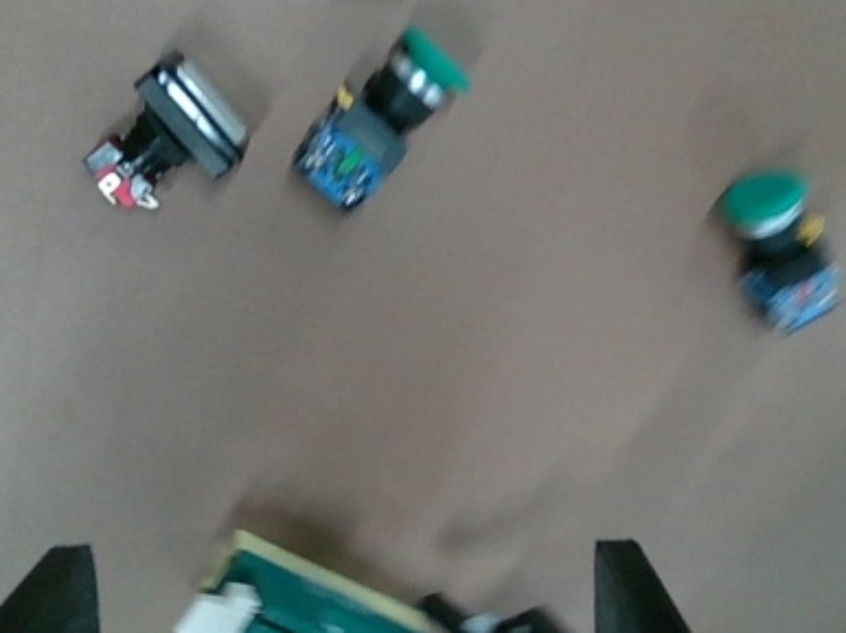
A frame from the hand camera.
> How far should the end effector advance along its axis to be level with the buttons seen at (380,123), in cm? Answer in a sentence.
The forward offset of the buttons seen at (380,123) from the gripper's fingertips along the gripper's pointing direction is 20.4 centimeters.
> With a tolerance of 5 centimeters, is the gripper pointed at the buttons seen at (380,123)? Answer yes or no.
No
